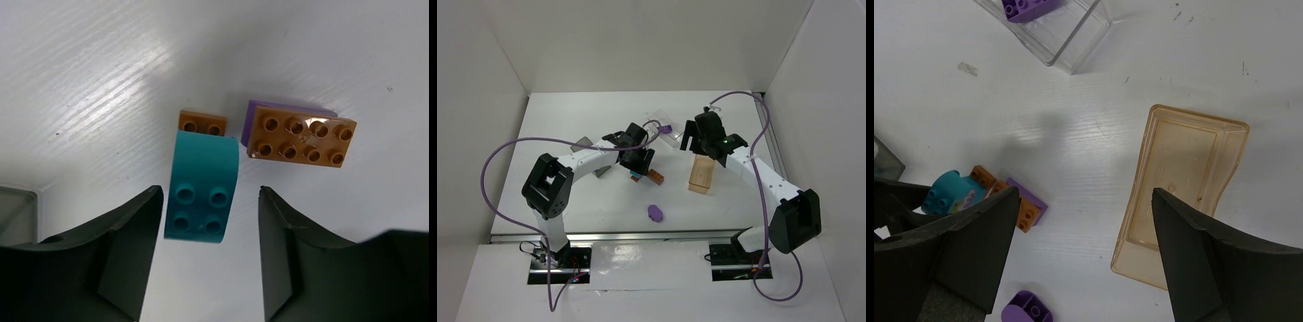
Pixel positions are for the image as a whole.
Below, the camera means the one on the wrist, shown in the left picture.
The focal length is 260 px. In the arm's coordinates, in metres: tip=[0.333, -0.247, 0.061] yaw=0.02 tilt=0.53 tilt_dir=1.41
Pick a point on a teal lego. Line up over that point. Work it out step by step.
Teal lego: at (202, 194)
Spot straight below the gripper: (203, 192)
Offset right in the image ≈ -0.002 m
Offset up in the image ≈ 0.010 m
Image right, in the arm's axes = (cos(yaw), sin(yaw)) = (cos(0.02), sin(0.02)) = (1.000, 0.020)
Image up, in the arm's axes = (-sin(yaw), cos(yaw)) = (-0.020, 1.000)
Move = offset right × image right + offset up × image up = -0.002 × (1.000, 0.020) + 0.010 × (-0.020, 1.000) = (-0.002, 0.010) m
Goal = tip + move = (0.333, -0.247) + (-0.002, 0.010) = (0.331, -0.237) m
Length of the move = √((-0.002)² + 0.010²) = 0.010 m
Already lined up (within 0.02 m)? 0.010 < 0.02, so yes
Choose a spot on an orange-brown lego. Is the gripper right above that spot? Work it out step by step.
Orange-brown lego: at (302, 142)
Spot straight below the gripper: (203, 192)
Offset right in the image ≈ 0.062 m
Offset up in the image ≈ 0.025 m
Image right, in the arm's axes = (cos(yaw), sin(yaw)) = (cos(0.02), sin(0.02)) = (1.000, 0.020)
Image up, in the arm's axes = (-sin(yaw), cos(yaw)) = (-0.020, 1.000)
Move = offset right × image right + offset up × image up = 0.062 × (1.000, 0.020) + 0.025 × (-0.020, 1.000) = (0.061, 0.026) m
Goal = tip + move = (0.333, -0.247) + (0.061, 0.026) = (0.394, -0.221) m
Length of the move = √(0.061² + 0.026²) = 0.066 m
Lined up (within 0.02 m)? 0.066 ≥ 0.02, so no
